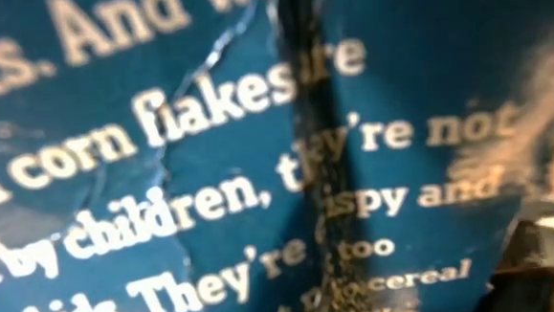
What's the z-distance of the spot at (356,274) from the camera? Use mm. Format: JSON -> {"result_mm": 64}
what depth is the spot at (249,262) at
Use mm. Format: JSON -> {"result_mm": 55}
Camera-to-spot at (53,276) range? Use mm. Format: JSON -> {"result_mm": 50}
Tell me how far into the scene the spot at (212,222) sits, measured from the camera. Use mm. Format: JSON -> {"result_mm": 52}
What is the depth value of the spot at (342,216)? Use mm. Format: JSON -> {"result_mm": 59}
